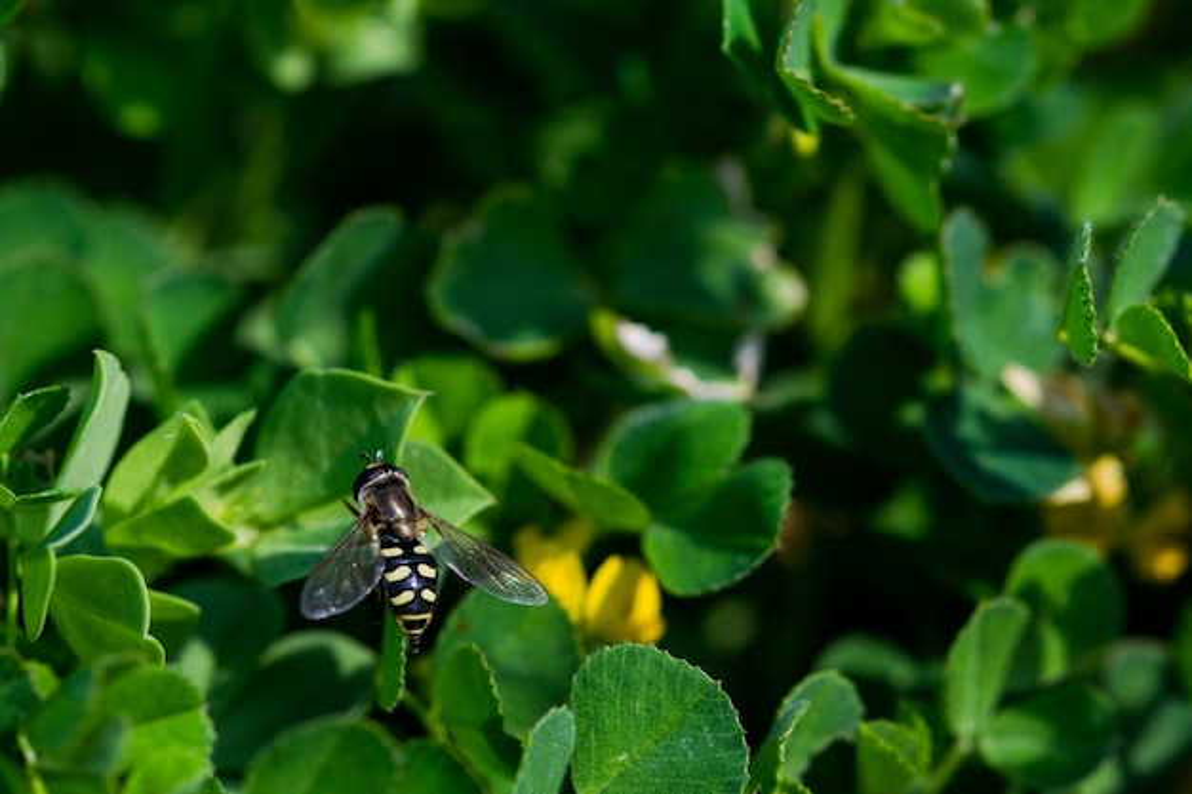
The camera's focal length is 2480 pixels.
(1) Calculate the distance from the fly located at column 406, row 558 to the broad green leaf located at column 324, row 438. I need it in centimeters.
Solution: 0.9
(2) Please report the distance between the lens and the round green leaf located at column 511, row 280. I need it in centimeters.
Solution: 17.9
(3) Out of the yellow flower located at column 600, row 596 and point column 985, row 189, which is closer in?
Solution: yellow flower located at column 600, row 596
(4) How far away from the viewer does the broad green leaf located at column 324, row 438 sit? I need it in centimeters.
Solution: 14.6
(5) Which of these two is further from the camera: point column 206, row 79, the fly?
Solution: point column 206, row 79
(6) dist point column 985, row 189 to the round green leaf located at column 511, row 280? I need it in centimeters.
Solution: 3.7
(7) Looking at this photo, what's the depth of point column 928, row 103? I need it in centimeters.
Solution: 15.6
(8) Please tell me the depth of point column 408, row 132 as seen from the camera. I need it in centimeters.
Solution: 20.6
